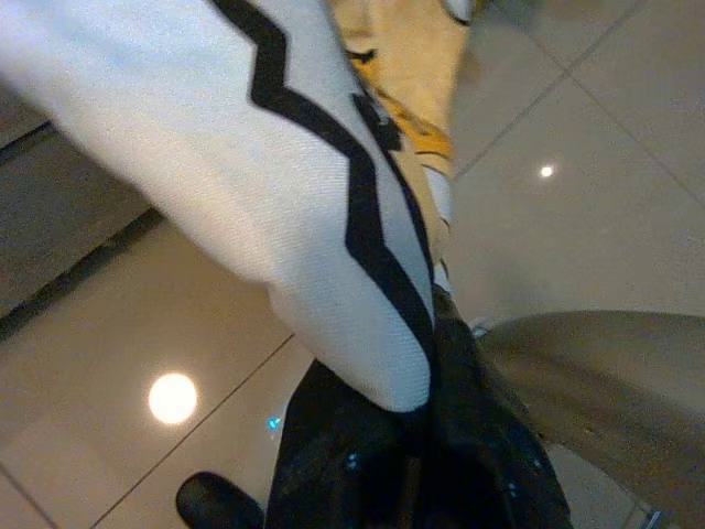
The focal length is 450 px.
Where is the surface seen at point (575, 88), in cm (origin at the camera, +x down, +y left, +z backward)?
(-34.9, -43.2, -86.4)

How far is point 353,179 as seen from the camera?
0.208 ft

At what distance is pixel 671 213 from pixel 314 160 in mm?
1018

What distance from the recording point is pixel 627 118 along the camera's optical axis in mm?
879

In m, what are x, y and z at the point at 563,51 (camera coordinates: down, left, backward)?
(-0.432, -0.418, -0.884)

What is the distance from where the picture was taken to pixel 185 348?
614 mm

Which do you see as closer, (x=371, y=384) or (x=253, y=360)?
(x=371, y=384)

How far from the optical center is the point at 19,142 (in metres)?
0.350

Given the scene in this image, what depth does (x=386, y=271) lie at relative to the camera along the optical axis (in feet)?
0.205

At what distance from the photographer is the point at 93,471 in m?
0.563

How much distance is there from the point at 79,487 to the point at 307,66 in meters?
0.664

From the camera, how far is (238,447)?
1.968 feet

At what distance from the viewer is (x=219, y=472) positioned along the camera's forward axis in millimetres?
587

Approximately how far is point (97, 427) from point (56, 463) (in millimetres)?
59

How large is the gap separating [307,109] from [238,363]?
602 millimetres

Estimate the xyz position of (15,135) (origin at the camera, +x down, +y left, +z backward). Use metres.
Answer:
(-0.102, 0.261, -0.343)

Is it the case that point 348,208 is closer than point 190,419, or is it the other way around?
point 348,208

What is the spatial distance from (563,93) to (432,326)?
943mm

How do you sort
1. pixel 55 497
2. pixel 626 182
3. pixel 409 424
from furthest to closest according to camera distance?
pixel 626 182
pixel 55 497
pixel 409 424

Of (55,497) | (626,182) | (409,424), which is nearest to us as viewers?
(409,424)

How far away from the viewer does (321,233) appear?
60 millimetres
